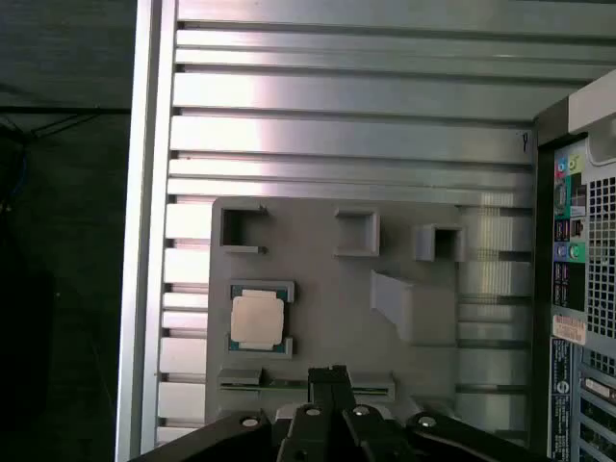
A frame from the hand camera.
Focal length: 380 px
distance camera to the cpu near column 257, row 319:
0.318 meters
the spot at pixel column 500, row 290 z-depth:
0.340 meters
nearer item, the spot at pixel column 64, row 101 vs the spot at pixel column 314, row 398:
the spot at pixel column 314, row 398
depth at the spot at pixel column 240, row 374:
0.316 meters
the cpu near column 257, row 319 → the spot at pixel column 64, row 101 length:
1.263 meters
the spot at pixel column 61, row 172 depth:
1.207 meters
range offset the spot at pixel column 55, row 379 behind the spot at pixel column 550, row 437:
0.854 meters
Distance (the spot at pixel column 550, row 437, the spot at pixel column 55, row 379):
1.334 meters
